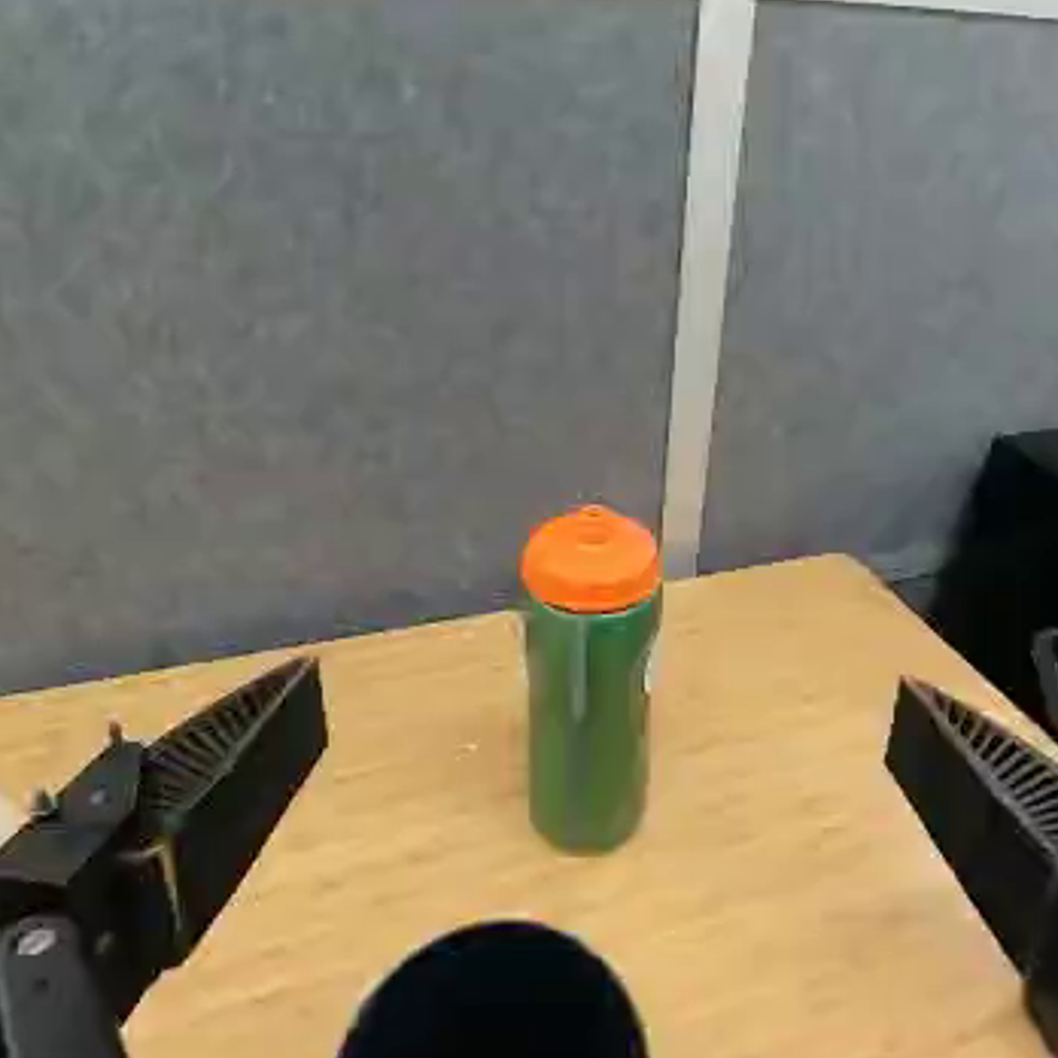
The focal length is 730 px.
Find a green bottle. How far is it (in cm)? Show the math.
Position in the image: (588, 560)
Edge pixels: (530, 677), (649, 677)
Size in the image = 649 - 530 = 119 px
Real size ≈ 6.0 cm
Depth = focal length · real size / size in the image = 730 · 6.0 / 119 = 36.8 cm
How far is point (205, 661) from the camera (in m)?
0.596
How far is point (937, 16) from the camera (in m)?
0.530
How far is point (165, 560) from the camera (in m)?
0.546
